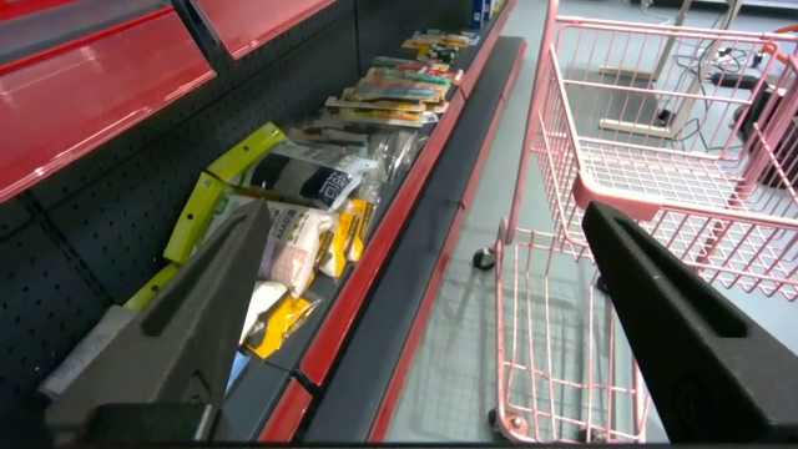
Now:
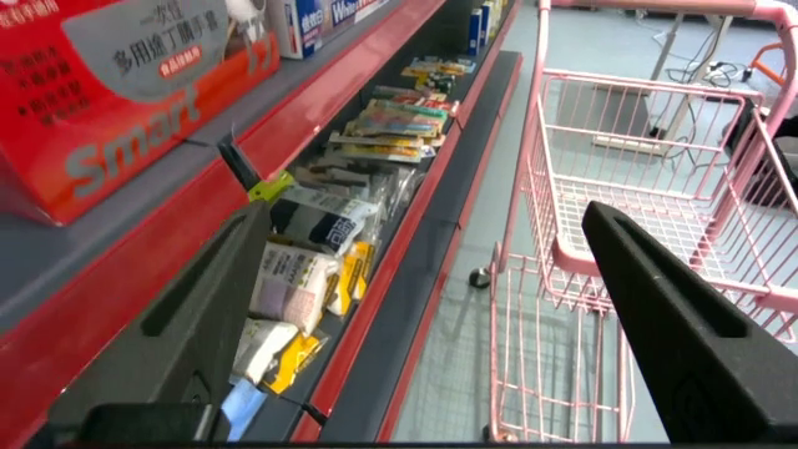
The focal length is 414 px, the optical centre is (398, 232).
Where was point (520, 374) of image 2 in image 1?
[528, 357]
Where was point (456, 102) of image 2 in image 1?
[460, 71]
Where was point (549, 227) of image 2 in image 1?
[568, 168]
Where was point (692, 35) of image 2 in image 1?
[700, 22]
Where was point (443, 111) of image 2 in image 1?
[446, 79]
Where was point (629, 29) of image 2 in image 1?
[634, 17]
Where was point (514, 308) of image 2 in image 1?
[521, 290]
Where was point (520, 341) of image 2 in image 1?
[528, 322]
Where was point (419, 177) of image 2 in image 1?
[421, 141]
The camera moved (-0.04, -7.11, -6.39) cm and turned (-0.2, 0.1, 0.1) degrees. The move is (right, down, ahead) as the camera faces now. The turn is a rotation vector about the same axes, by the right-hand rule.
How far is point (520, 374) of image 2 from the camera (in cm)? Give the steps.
Same point in image 1: (528, 357)
Lens distortion: small
Without the rotation = (528, 357) rotated by (0.2, -0.1, -0.1) degrees = (527, 355)
Disparity in y = 355 − 374 = -19 px
Pixels from centre = 355 − 232 = 123 px
Depth = (focal length × move down − pixels from centre × move ahead) ÷ disparity = (414 × (-7.11) − 123 × (-6.39)) ÷ (-19) = (-2943.54 − (-785.97)) ÷ (-19) = -2157.57 ÷ (-19) = 113.6 cm
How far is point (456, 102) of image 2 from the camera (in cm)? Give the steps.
Same point in image 1: (460, 71)
Lens distortion: small
Without the rotation = (460, 71) rotated by (0.2, -0.1, -0.1) degrees = (459, 69)
Disparity in y = 69 − 102 = -33 px
Pixels from centre = 69 − 232 = -163 px
Depth = (focal length × move down − pixels from centre × move ahead) ÷ disparity = (414 × (-7.11) − (-163) × (-6.39)) ÷ (-33) = (-2943.54 − 1041.57) ÷ (-33) = -3985.11 ÷ (-33) = 120.8 cm
